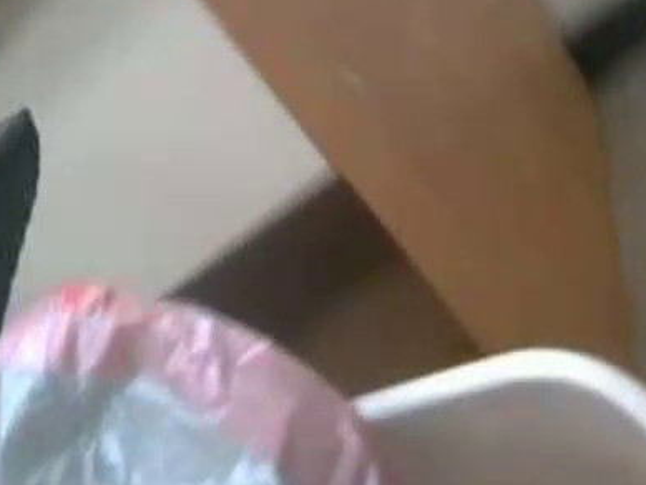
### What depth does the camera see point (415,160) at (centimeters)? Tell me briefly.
41.1 centimeters, roughly.

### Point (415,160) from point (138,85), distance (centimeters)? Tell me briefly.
Roughly 14.2 centimeters.

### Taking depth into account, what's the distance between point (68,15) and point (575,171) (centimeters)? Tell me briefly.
Somewhere around 39.2 centimeters.

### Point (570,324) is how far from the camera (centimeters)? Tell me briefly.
Somewhere near 49.8 centimeters.

